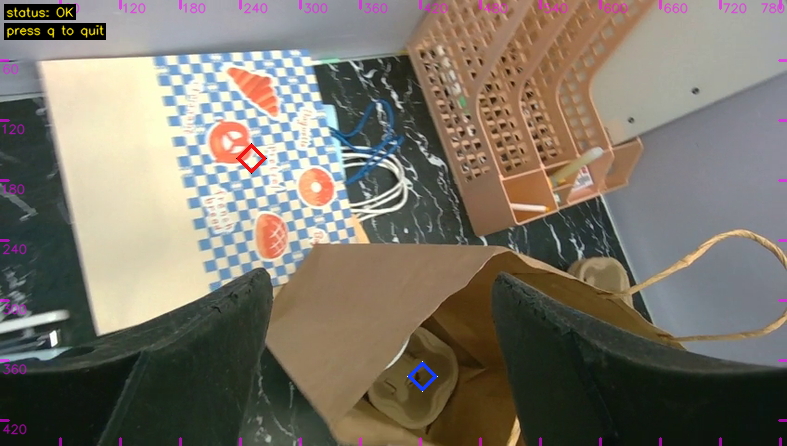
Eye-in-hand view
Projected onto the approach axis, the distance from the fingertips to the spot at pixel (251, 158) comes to 273 mm.
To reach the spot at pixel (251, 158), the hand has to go left.
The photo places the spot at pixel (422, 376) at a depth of 495 mm.
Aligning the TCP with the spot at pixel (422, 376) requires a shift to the right.
